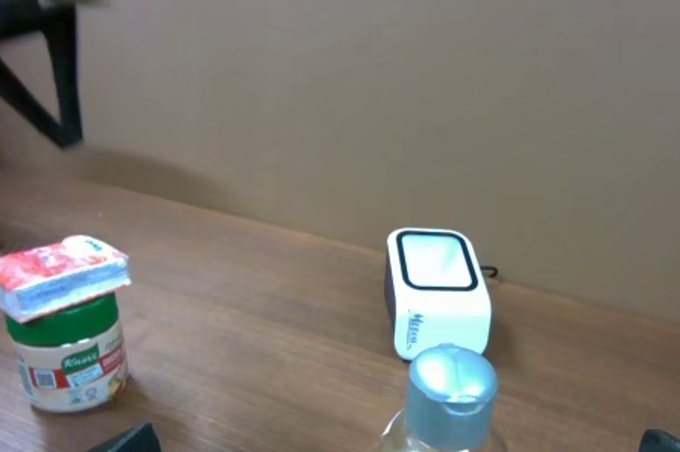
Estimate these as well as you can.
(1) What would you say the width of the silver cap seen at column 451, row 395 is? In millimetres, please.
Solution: 29 millimeters wide.
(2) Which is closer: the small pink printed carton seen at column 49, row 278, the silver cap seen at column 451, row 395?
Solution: It looks like the silver cap is nearer.
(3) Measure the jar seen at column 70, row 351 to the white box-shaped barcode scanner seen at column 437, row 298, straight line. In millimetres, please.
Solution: Roughly 283 millimeters.
